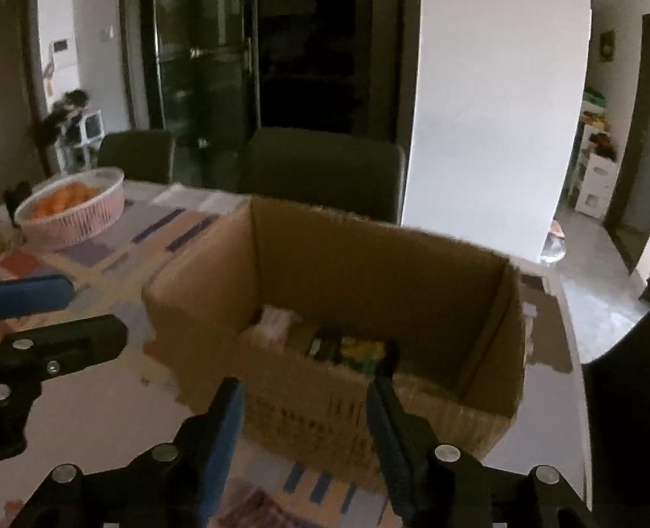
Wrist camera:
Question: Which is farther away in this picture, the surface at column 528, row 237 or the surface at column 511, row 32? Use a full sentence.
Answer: Looking at the surface at column 528, row 237 and the surface at column 511, row 32, the one further back is the surface at column 528, row 237.

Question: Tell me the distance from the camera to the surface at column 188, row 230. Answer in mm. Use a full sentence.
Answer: The surface at column 188, row 230 is at a depth of 585 mm.

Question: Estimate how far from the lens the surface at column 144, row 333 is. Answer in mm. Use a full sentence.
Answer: The camera's distance to the surface at column 144, row 333 comes out to 375 mm.

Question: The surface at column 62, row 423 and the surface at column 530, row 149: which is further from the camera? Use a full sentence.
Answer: When the surface at column 62, row 423 and the surface at column 530, row 149 are compared by camera distance, the farther is the surface at column 530, row 149.

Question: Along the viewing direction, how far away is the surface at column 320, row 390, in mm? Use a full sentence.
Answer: The distance from the camera to the surface at column 320, row 390 is 174 mm.

